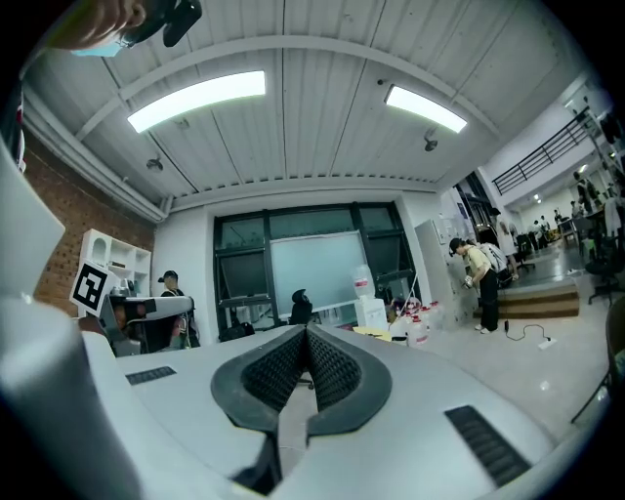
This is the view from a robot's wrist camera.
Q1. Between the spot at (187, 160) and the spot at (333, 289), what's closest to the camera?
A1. spot at (187, 160)

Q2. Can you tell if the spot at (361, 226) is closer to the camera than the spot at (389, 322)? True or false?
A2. false

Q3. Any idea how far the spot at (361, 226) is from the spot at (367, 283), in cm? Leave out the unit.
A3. 116

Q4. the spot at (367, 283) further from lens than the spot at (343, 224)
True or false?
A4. false

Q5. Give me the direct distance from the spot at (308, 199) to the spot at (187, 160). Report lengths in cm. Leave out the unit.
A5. 185

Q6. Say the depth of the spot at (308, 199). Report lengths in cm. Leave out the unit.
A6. 240

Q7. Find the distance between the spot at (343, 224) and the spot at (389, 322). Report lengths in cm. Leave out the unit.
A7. 187

